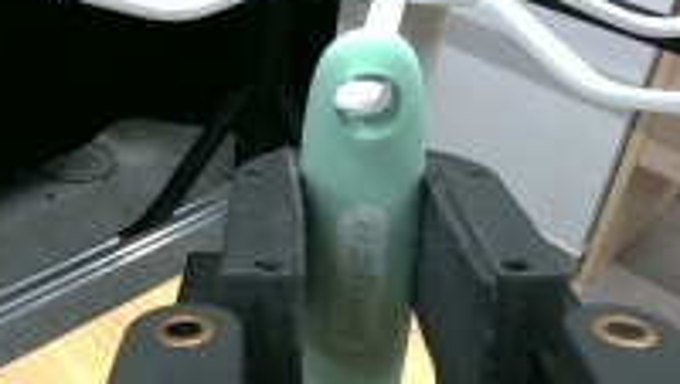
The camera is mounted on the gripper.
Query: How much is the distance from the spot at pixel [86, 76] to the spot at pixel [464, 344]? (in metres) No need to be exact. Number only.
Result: 1.6
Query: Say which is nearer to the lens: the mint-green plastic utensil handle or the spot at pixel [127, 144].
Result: mint-green plastic utensil handle
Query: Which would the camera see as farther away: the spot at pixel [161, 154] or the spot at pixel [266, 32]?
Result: spot at pixel [161, 154]
